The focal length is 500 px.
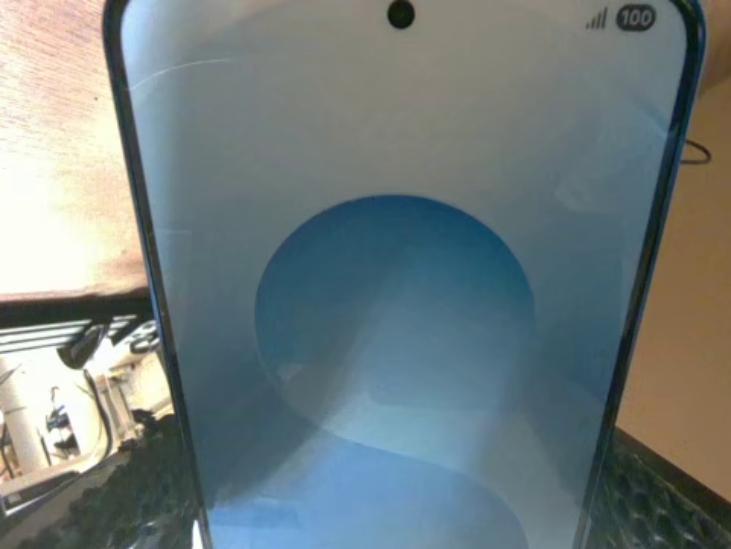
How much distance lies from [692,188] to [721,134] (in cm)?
9.9

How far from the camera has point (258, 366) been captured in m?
0.080

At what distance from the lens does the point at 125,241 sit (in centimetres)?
40.1

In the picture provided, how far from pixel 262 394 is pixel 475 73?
0.058 metres

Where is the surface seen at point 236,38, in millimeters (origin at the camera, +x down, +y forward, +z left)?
(-29, 63, 16)

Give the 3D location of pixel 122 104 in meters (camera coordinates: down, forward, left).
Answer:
(-0.023, 0.068, 0.032)

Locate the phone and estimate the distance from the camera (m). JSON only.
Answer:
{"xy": [393, 275], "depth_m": 0.073}

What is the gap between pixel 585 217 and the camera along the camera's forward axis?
0.067m

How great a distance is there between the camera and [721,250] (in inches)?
30.38

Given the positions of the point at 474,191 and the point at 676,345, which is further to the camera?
the point at 676,345

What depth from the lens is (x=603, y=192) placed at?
6.5 cm

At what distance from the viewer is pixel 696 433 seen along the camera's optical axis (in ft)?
2.522

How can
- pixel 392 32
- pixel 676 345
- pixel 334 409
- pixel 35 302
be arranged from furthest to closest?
pixel 676 345, pixel 35 302, pixel 334 409, pixel 392 32

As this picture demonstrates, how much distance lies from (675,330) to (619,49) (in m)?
0.892

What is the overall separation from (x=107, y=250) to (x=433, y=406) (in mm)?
390

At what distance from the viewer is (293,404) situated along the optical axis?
0.082 m

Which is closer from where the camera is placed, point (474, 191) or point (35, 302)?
point (474, 191)

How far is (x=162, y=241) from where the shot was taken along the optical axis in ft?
0.240
